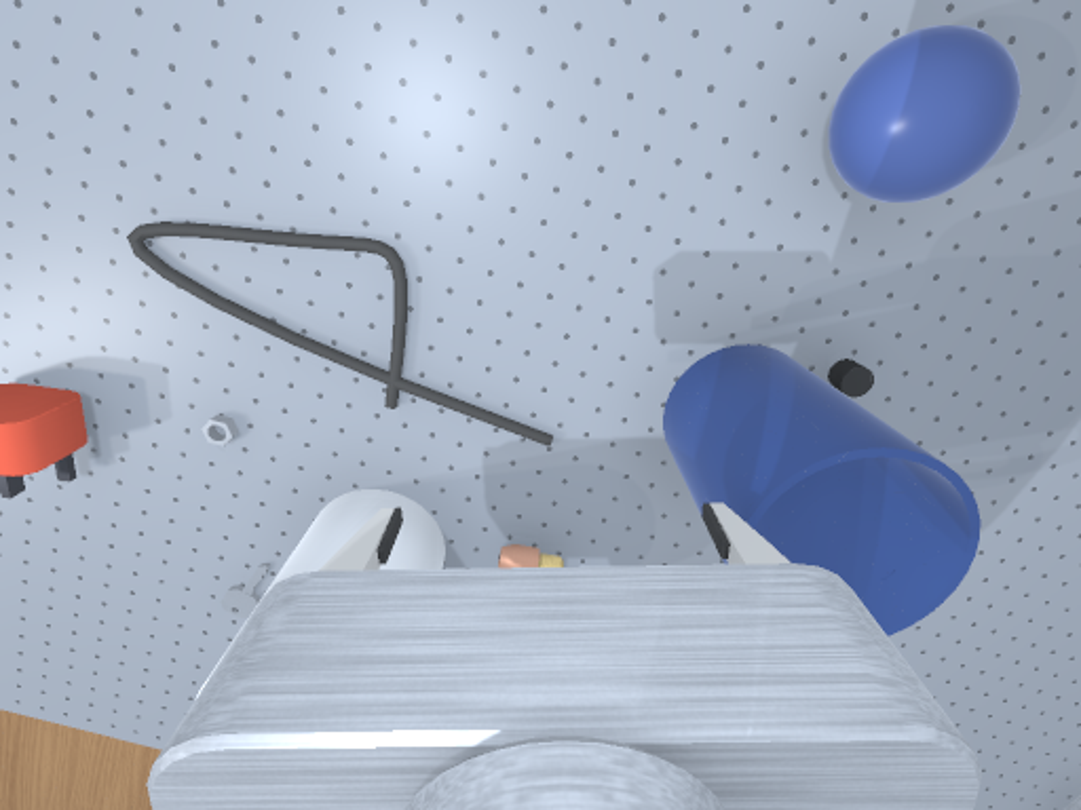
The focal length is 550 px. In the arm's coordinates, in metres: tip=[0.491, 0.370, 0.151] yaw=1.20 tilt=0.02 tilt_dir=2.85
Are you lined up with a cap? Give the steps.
Cap: at (851, 378)
Where the gripper would land: (548, 394)
Error right in the image: about 0.139 m
Error up in the image: about 0.010 m
Image right, in the arm's axes = (cos(yaw), sin(yaw)) = (cos(1.20), sin(1.20)) = (0.362, 0.932)
Image up, in the arm's axes = (-sin(yaw), cos(yaw)) = (-0.932, 0.362)
Move = error right * image right + error up * image up = 0.139 * (0.362, 0.932) + 0.010 * (-0.932, 0.362) = (0.041, 0.133) m
Target = tip + move = (0.491, 0.370) + (0.041, 0.133) = (0.532, 0.503) m
Distance to move = sqrt(0.041^2 + 0.133^2) = 0.139 m
Lined up (within 0.02 m)? 0.139 >= 0.02, so no
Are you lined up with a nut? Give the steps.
Nut: at (216, 435)
Where the gripper would land: (548, 394)
Error right in the image: about -0.166 m
Error up in the image: about -0.018 m
Image right, in the arm's axes = (cos(yaw), sin(yaw)) = (cos(1.20), sin(1.20)) = (0.362, 0.932)
Image up, in the arm's axes = (-sin(yaw), cos(yaw)) = (-0.932, 0.362)
Move = error right * image right + error up * image up = -0.166 * (0.362, 0.932) + (-0.018) * (-0.932, 0.362) = (-0.043, -0.161) m
Target = tip + move = (0.491, 0.370) + (-0.043, -0.161) = (0.448, 0.209) m
Distance to move = sqrt((-0.043)^2 + (-0.161)^2) = 0.167 m
Lined up (within 0.02 m)? 0.167 >= 0.02, so no
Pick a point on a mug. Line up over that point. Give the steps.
Mug: at (839, 513)
Where the gripper would land: (548, 394)
Error right in the image: about 0.121 m
Error up in the image: about -0.036 m
Image right, in the arm's axes = (cos(yaw), sin(yaw)) = (cos(1.20), sin(1.20)) = (0.362, 0.932)
Image up, in the arm's axes = (-sin(yaw), cos(yaw)) = (-0.932, 0.362)
Move = error right * image right + error up * image up = 0.121 * (0.362, 0.932) + (-0.036) * (-0.932, 0.362) = (0.077, 0.100) m
Target = tip + move = (0.491, 0.370) + (0.077, 0.100) = (0.568, 0.470) m
Distance to move = sqrt(0.077^2 + 0.100^2) = 0.126 m
Lined up to begin with (within 0.02 m)? 0.126 >= 0.02, so no
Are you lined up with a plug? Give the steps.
Plug: at (526, 557)
Where the gripper would land: (548, 394)
Error right in the image: about -0.012 m
Error up in the image: about -0.087 m
Image right, in the arm's axes = (cos(yaw), sin(yaw)) = (cos(1.20), sin(1.20)) = (0.362, 0.932)
Image up, in the arm's axes = (-sin(yaw), cos(yaw)) = (-0.932, 0.362)
Move = error right * image right + error up * image up = -0.012 * (0.362, 0.932) + (-0.087) * (-0.932, 0.362) = (0.077, -0.043) m
Target = tip + move = (0.491, 0.370) + (0.077, -0.043) = (0.568, 0.327) m
Distance to move = sqrt(0.077^2 + (-0.043)^2) = 0.088 m
Lined up (within 0.02 m)? 0.088 >= 0.02, so no
